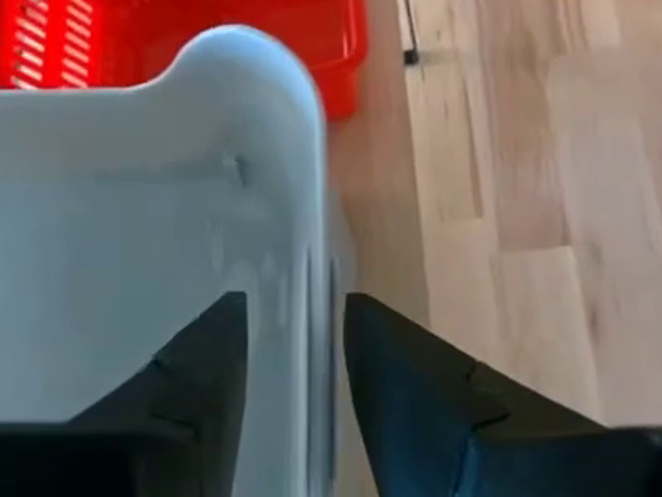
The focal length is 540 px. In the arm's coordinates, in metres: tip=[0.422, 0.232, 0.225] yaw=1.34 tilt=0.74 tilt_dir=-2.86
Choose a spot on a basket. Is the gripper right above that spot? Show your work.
Basket: pixel (40, 256)
Where the gripper would land: (305, 319)
Error right in the image ≈ -0.098 m
Error up in the image ≈ 0.026 m
Image right, in the arm's axes = (cos(yaw), sin(yaw)) = (cos(1.34), sin(1.34)) = (0.229, 0.973)
Image up, in the arm's axes = (-sin(yaw), cos(yaw)) = (-0.973, 0.229)
Move = error right * image right + error up * image up = -0.098 * (0.229, 0.973) + 0.026 * (-0.973, 0.229) = (-0.048, -0.089) m
New position = tip + move = (0.422, 0.232) + (-0.048, -0.089) = (0.374, 0.143) m
Distance to move = sqrt((-0.048)^2 + (-0.089)^2) = 0.101 m
Lined up (within 0.02 m)? 0.101 >= 0.02, so no
